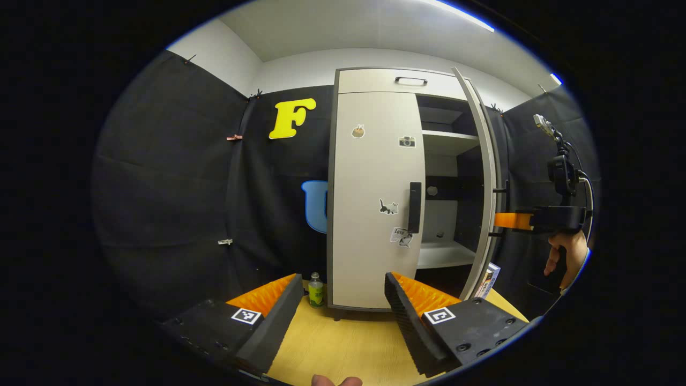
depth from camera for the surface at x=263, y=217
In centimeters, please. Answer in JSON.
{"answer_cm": 94.0}
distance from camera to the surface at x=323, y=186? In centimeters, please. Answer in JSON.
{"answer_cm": 89.6}
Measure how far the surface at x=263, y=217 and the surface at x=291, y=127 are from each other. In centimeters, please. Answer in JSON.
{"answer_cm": 63.4}
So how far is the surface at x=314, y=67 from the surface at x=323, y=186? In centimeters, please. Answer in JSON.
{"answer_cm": 104.9}
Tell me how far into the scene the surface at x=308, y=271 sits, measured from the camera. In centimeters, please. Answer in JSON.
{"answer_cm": 95.0}
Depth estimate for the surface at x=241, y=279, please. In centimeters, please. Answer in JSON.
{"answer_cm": 88.7}
